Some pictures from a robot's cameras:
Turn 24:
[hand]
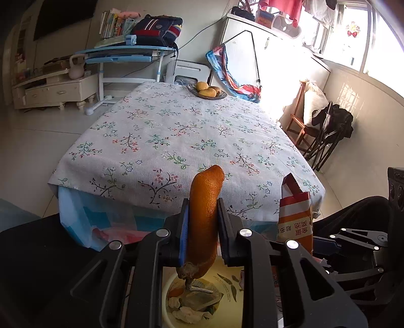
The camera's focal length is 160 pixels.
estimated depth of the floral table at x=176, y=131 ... 29.0 cm
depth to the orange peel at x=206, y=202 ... 10.8 cm
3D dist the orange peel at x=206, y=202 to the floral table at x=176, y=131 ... 20.8 cm
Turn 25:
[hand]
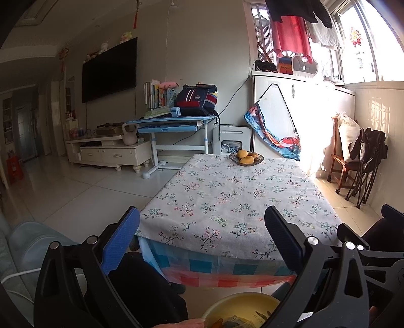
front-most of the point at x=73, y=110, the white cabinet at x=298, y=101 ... The white cabinet at x=298, y=101
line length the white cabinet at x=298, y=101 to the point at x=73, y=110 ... 342.4 cm
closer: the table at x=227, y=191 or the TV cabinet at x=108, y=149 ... The table
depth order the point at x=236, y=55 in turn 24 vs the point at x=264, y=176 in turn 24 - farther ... The point at x=236, y=55 in turn 24
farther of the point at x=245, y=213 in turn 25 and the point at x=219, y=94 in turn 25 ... The point at x=219, y=94 in turn 25
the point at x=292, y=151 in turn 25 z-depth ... 122.8 cm
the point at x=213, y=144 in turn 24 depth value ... 28.3 cm
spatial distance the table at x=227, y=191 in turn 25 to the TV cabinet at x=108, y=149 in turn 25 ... 166.0 cm
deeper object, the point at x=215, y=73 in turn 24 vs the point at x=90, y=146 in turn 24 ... The point at x=215, y=73 in turn 24
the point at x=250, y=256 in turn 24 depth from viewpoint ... 6.0 cm
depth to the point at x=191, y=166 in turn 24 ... 22.2 cm
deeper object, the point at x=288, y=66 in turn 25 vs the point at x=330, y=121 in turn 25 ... The point at x=288, y=66 in turn 25
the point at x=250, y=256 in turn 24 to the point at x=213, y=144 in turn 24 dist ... 23.6 cm
